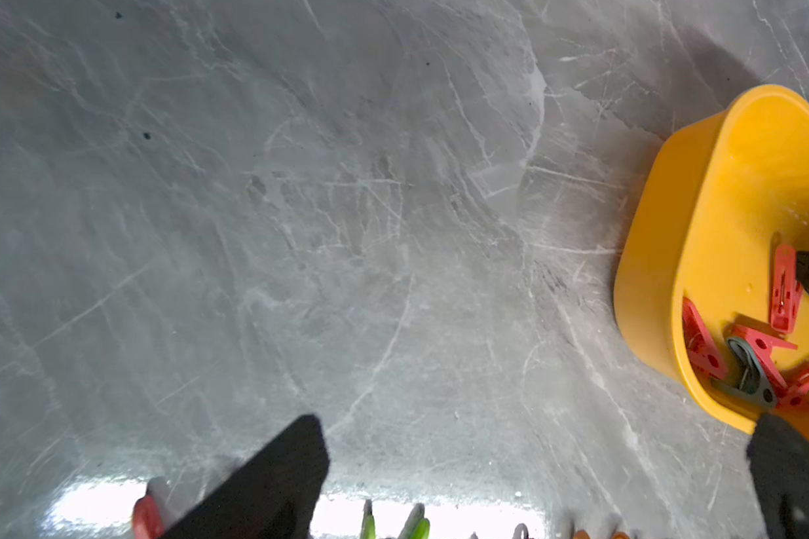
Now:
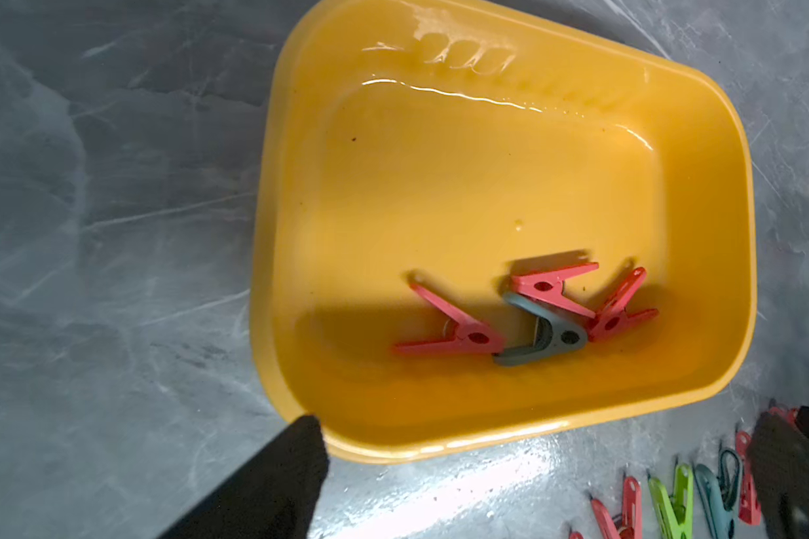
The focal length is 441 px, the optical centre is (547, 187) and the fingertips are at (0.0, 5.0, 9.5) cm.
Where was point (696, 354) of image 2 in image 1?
out of view
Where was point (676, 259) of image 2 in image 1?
out of view
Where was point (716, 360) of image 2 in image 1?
out of view
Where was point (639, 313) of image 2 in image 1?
out of view
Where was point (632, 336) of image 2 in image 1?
[805, 419]
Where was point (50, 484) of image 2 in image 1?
[463, 326]
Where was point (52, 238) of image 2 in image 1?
[513, 165]
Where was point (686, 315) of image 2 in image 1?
out of view
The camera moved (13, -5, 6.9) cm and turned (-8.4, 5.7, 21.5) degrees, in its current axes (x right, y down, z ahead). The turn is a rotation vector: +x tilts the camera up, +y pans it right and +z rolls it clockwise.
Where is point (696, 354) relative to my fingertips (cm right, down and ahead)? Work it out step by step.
In image 1: out of view, so can't triangulate
Estimated depth ≈ 24.7 cm
Right of the camera ≈ 8.3 cm
Down from the camera ≈ 8.8 cm
From the fingertips = (right, down, depth) - fingertips = (8.3, 8.8, 24.7) - (0.0, 5.0, 9.5) = (8.3, 3.8, 15.2) cm
If I closed now, would that point be between the fingertips? no
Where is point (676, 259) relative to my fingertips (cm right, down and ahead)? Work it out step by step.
In image 1: out of view, so can't triangulate
Estimated depth ≈ 28.8 cm
Right of the camera ≈ 8.4 cm
Down from the camera ≈ 4.4 cm
From the fingertips = (right, down, depth) - fingertips = (8.4, 4.4, 28.8) - (0.0, 5.0, 9.5) = (8.4, -0.6, 19.3) cm
If I closed now, would that point be between the fingertips? no
